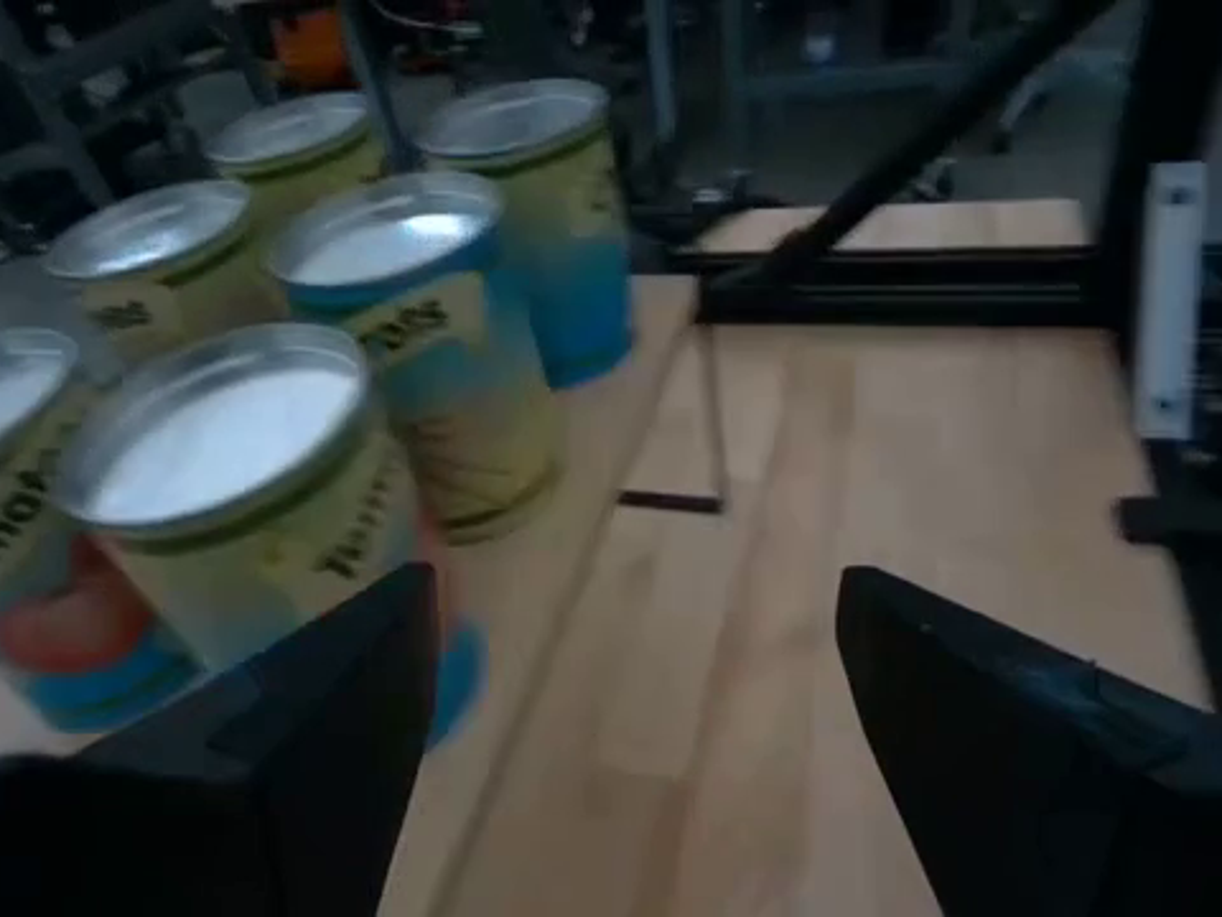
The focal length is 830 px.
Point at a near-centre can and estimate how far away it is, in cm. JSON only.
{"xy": [232, 467], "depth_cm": 16.5}
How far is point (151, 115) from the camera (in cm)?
374.5
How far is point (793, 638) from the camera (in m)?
0.396
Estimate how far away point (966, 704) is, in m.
0.079
